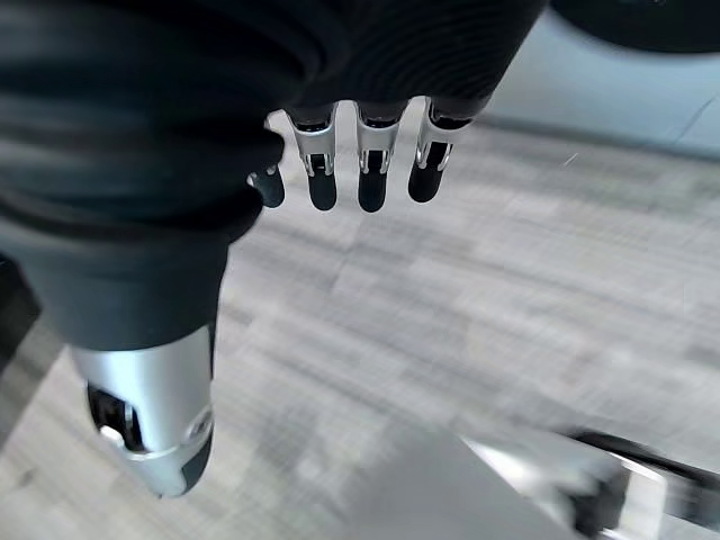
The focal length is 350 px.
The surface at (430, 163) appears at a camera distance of 16.2cm.
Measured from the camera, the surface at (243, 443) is 62.8cm away.
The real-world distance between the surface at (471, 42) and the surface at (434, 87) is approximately 1.5cm.
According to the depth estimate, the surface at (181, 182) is 5.2cm from the camera.
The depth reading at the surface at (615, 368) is 51.3cm.
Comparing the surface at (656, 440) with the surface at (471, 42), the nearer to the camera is the surface at (471, 42).
